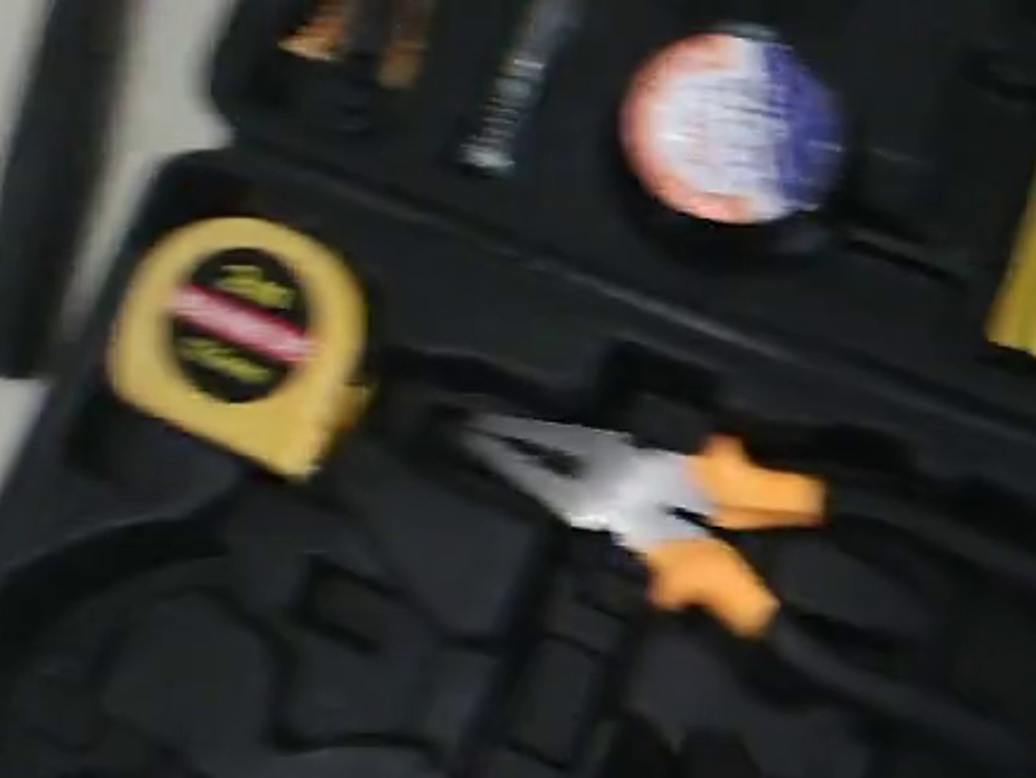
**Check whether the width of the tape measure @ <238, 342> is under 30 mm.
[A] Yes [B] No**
B

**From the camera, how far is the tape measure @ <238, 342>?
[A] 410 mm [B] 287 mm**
B

